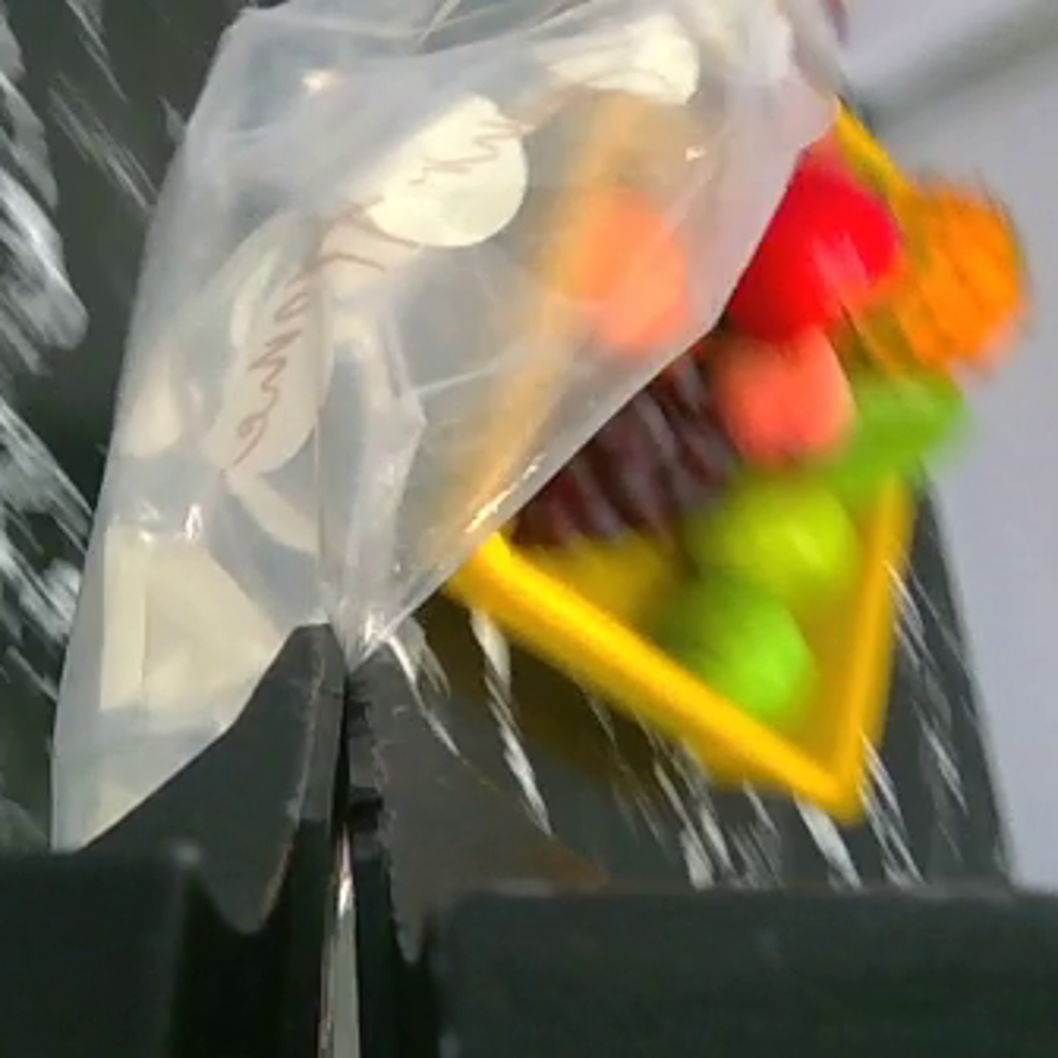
wondering how long the green fruit seen at (782,533) is
A) 8.2 centimetres B) 4.1 centimetres
Answer: A)
For a 9.1 centimetres opening, is the green fruit seen at (782,533) narrow enough?
A) Yes B) No
Answer: A)
From the camera, how far is the green fruit seen at (782,533)?
A) 56.2 centimetres B) 123.3 centimetres C) 25.6 centimetres
Answer: A)
